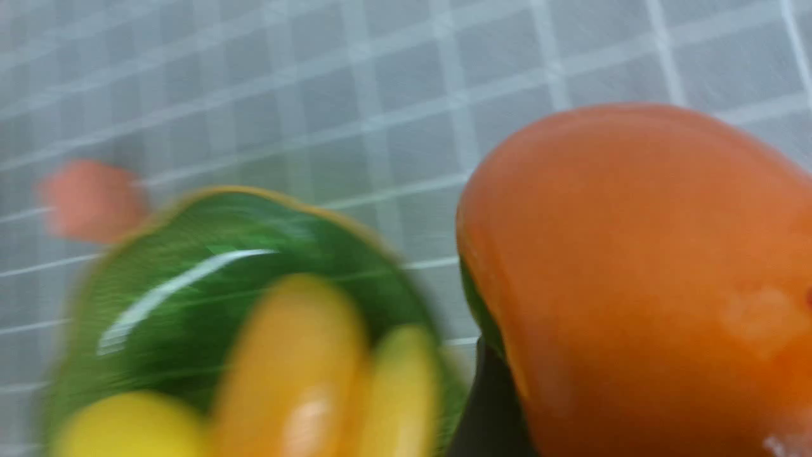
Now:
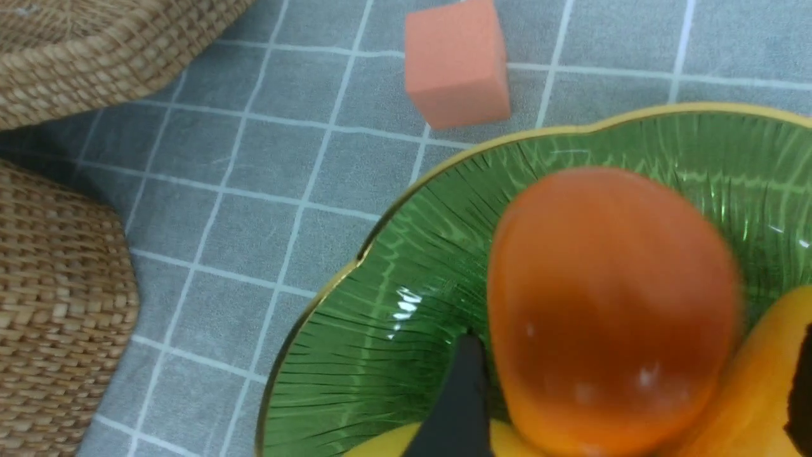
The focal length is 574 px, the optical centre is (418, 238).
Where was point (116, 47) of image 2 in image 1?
out of view
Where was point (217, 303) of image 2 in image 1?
out of view
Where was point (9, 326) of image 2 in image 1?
out of view
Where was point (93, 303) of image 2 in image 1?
out of view
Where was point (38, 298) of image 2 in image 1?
out of view
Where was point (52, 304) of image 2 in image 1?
out of view
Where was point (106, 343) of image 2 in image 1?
out of view
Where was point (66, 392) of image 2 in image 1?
out of view
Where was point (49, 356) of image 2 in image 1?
out of view
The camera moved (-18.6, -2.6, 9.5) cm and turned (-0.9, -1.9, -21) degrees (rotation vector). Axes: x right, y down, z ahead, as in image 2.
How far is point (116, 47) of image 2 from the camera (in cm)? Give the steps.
In image 1: out of view, so can't triangulate
Estimated depth ≈ 22.2 cm
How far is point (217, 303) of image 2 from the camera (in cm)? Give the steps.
In image 1: out of view, so can't triangulate
Estimated depth ≈ 27.6 cm
